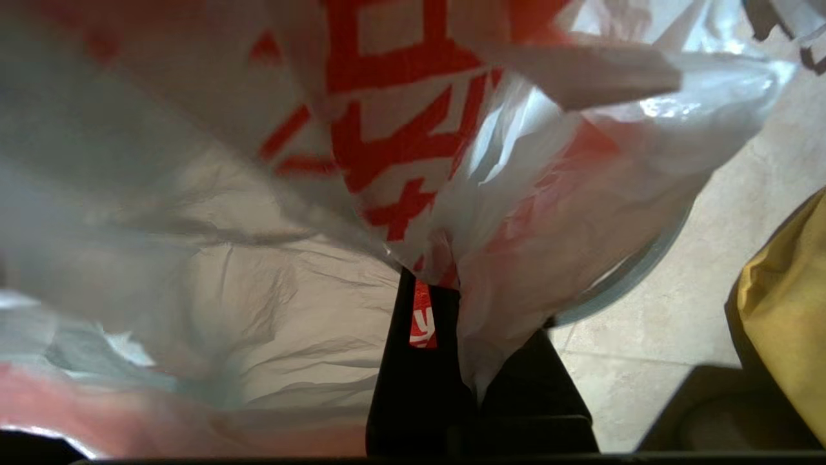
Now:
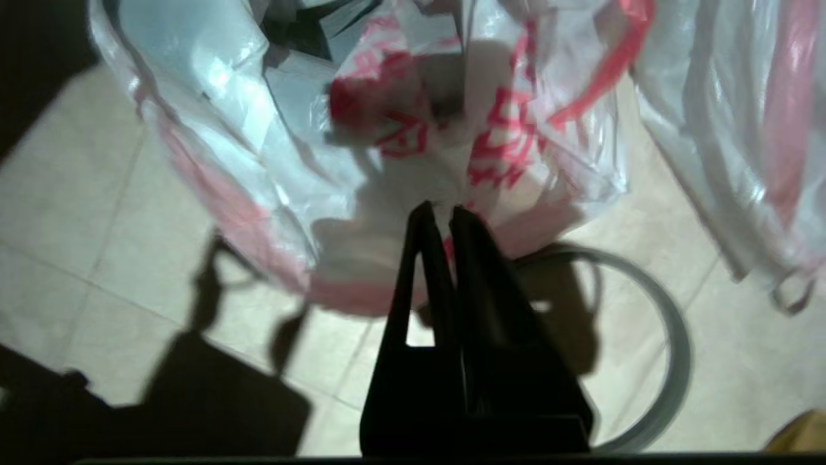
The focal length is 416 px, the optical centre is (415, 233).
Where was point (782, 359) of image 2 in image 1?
[802, 136]
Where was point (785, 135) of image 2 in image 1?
out of view
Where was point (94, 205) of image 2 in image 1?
out of view
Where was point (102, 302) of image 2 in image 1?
out of view
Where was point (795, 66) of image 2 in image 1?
out of view
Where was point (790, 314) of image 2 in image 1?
[820, 73]
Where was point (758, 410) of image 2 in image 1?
[767, 203]
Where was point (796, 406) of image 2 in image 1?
[809, 188]
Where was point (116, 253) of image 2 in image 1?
out of view
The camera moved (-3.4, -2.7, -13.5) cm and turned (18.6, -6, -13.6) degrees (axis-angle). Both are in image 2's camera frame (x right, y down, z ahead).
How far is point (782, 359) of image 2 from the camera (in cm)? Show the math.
In image 1: (802, 136)
Lens distortion: small
Corrected for the turn = (802, 136) rotated by (-18.6, 6, 13.6) degrees = (896, 380)
Disparity in x = 896 - 782 = 114 px
Pixels from centre = 896 - 415 = 481 px
Depth = (focal length × move right - pixels from centre × move ahead) / disparity = (416 × (-3.4) - 481 × (-13.5)) / 114 = (-1414.4 - (-6493.5)) / 114 = 5079.1 / 114 = 44.6 cm
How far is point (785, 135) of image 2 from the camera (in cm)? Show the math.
In image 1: out of view, so can't triangulate
Depth by eye ≈ 29.6 cm
